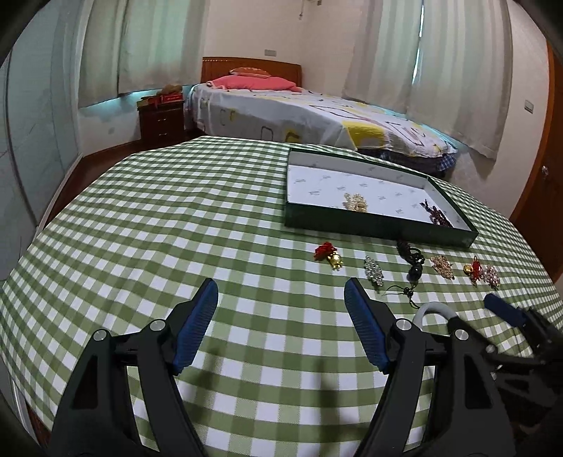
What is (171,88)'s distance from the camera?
1.568 metres

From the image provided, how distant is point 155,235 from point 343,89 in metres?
2.454

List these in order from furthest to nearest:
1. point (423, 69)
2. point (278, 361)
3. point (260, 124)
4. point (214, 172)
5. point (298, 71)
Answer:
point (298, 71)
point (423, 69)
point (260, 124)
point (214, 172)
point (278, 361)

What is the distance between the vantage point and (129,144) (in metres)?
1.826

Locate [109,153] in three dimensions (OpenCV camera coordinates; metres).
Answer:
(-1.861, -0.798, 1.687)

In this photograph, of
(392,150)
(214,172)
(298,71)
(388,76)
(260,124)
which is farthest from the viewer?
(298,71)

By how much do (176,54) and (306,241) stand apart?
7.980ft

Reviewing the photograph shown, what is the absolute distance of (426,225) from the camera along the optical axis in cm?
24.6

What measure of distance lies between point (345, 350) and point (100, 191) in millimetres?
437

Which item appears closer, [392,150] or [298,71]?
[392,150]

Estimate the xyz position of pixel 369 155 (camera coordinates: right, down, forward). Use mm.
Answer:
(313, -255, 697)

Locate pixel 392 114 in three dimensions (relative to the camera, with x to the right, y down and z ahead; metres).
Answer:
(1.021, -1.034, 1.613)

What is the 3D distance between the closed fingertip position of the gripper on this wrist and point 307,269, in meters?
0.087

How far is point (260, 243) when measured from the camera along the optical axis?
236 millimetres

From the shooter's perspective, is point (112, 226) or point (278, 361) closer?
point (278, 361)

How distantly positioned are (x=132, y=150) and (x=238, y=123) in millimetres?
1442

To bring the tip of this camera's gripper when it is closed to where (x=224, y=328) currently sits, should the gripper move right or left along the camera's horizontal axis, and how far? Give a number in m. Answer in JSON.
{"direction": "left", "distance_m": 0.045}

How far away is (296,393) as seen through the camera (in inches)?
4.64

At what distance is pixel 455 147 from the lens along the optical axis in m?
1.253

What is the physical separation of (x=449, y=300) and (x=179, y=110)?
2.233 m

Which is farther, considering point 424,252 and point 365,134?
point 365,134

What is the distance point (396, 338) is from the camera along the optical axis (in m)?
0.066

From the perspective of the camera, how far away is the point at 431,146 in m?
1.051

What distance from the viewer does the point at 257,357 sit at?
138 millimetres

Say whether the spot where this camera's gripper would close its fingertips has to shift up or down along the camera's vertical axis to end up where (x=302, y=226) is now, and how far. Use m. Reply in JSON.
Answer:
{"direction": "up", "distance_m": 0.035}

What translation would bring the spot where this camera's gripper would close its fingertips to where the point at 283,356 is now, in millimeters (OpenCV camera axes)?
(2, 62, 10)

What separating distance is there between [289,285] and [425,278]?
16.7cm
